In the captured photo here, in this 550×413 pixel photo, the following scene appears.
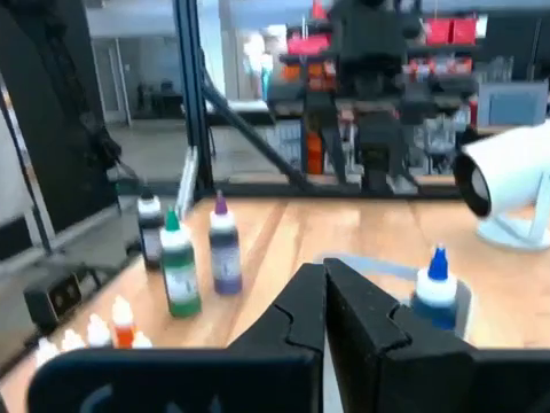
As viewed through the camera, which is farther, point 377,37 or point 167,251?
point 167,251

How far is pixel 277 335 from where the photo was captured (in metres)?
0.062

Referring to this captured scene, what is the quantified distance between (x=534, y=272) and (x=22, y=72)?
3086 millimetres

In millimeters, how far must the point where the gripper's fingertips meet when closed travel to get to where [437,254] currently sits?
204

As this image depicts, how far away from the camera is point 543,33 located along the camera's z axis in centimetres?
400.8

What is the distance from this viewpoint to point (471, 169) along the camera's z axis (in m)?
0.540

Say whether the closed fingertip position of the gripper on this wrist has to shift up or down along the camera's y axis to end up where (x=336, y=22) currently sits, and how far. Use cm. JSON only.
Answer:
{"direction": "up", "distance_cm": 18.9}

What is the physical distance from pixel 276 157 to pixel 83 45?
9.879 feet

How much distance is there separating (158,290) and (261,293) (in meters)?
0.126

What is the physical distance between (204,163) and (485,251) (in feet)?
1.755

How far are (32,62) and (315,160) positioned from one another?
2.080m

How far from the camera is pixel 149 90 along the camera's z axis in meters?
4.494

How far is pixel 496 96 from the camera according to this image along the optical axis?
82.58 inches

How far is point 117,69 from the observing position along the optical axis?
444.1 cm

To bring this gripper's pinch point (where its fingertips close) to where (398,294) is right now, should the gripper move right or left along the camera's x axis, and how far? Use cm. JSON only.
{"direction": "right", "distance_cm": 12.6}

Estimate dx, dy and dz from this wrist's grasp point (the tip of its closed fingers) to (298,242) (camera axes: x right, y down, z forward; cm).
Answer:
(2.2, 3.6, 45.8)

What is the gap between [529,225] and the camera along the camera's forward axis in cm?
52.5

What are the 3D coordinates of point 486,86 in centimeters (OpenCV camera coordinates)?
(122.7, -69.4, 209.8)

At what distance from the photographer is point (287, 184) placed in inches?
31.32

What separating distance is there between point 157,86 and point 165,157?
0.985m

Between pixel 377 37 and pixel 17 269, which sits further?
pixel 17 269

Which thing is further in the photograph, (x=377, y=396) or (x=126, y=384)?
(x=377, y=396)

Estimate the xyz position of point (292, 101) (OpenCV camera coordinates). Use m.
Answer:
(0.017, -0.095, 0.338)

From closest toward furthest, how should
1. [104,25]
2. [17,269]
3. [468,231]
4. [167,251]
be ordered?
[167,251] < [468,231] < [17,269] < [104,25]

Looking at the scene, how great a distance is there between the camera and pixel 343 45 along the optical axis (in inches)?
12.61

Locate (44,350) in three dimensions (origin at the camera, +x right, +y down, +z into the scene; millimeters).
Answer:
(-185, 116, 301)

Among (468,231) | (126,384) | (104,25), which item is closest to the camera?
(126,384)
